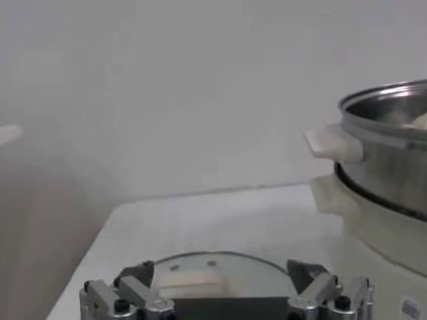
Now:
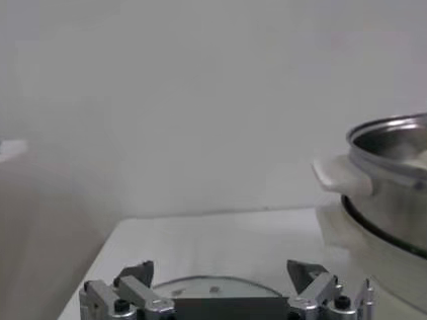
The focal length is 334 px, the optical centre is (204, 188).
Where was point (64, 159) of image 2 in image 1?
[59, 144]
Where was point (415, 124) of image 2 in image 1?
[407, 91]
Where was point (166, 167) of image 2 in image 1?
[161, 148]
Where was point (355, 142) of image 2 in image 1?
[347, 110]
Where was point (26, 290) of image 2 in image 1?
[29, 276]
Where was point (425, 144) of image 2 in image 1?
[418, 111]
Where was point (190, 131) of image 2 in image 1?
[184, 110]
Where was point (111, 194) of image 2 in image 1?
[108, 178]
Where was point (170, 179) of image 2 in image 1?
[166, 160]
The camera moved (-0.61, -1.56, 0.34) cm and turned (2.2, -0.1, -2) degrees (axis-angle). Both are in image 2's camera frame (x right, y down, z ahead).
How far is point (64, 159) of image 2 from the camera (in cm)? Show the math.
Match in image 1: (59, 144)
Lens distortion: small
Without the rotation = (59, 144) rotated by (-2.2, 0.1, 2) degrees = (62, 152)
Disparity in y = 152 - 159 = -7 px, too small to triangulate
Depth ~ 69.3 cm
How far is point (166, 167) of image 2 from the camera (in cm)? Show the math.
Match in image 1: (161, 148)
Lens distortion: small
Without the rotation = (161, 148) rotated by (-2.2, 0.1, 2) degrees = (163, 160)
Disparity in y = 160 - 167 = -7 px, too small to triangulate
Depth ~ 69.2 cm
